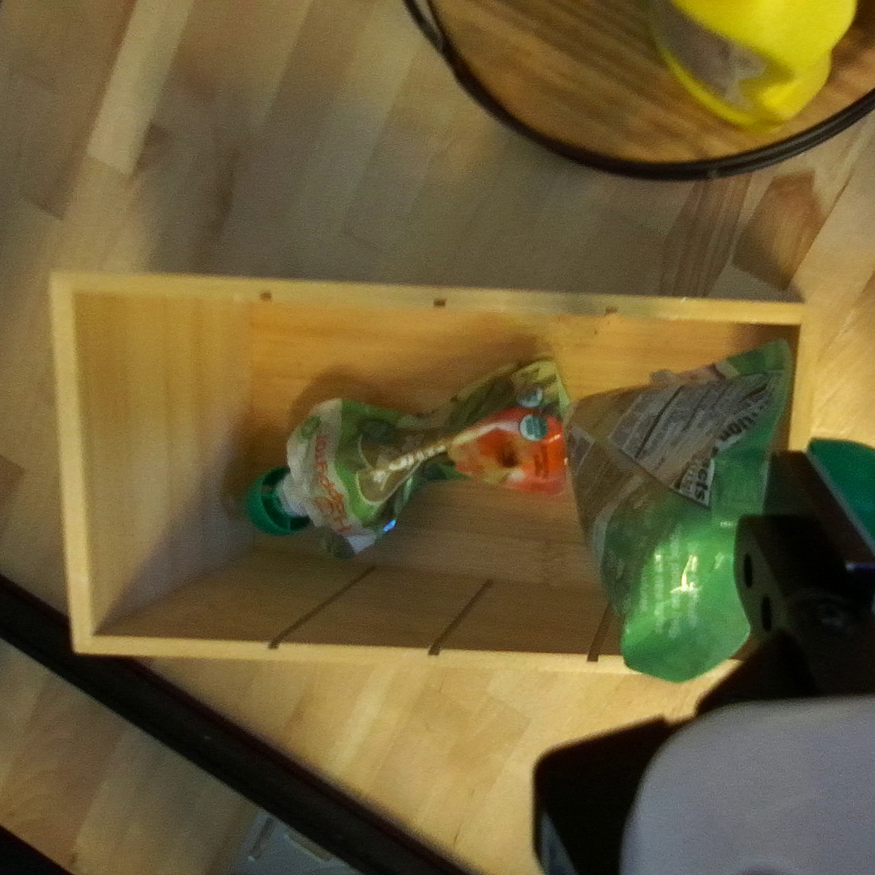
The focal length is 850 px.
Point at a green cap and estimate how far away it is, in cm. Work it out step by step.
Pixel: (273, 521)
Edges: (261, 476), (285, 534)
Span in pixels = √((285 - 261)² + (534 - 476)²) = 63 px
Real span ≈ 3.1 cm
Distance = focal length × real span / span in pixels = 850 × 3.1 / 63 = 41.8 cm
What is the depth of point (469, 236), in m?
0.395
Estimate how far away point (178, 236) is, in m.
0.428
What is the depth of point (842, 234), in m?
0.359
